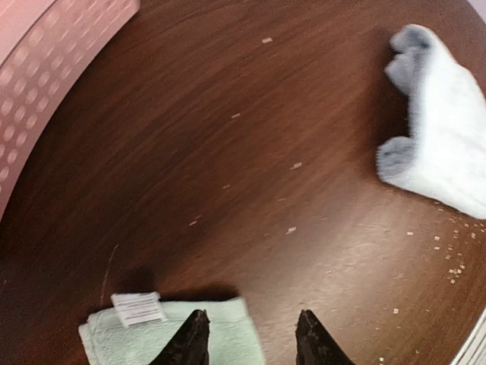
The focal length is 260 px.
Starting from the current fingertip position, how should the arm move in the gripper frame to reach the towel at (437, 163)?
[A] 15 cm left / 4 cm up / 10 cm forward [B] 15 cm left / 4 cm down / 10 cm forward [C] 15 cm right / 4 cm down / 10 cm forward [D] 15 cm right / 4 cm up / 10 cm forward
[D] 15 cm right / 4 cm up / 10 cm forward
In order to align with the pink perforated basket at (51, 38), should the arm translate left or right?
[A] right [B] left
[B] left
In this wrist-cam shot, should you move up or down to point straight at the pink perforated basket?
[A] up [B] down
[A] up
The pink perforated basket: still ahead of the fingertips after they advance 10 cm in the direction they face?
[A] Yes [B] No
[B] No
